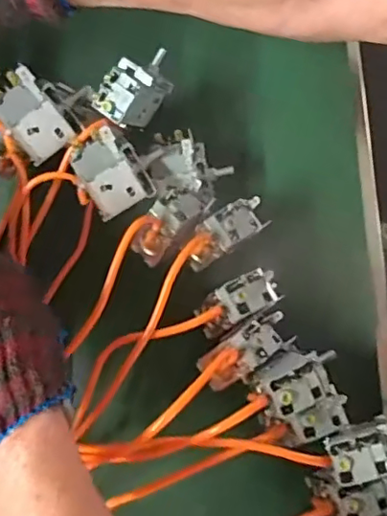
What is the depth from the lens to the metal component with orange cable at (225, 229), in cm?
35.6
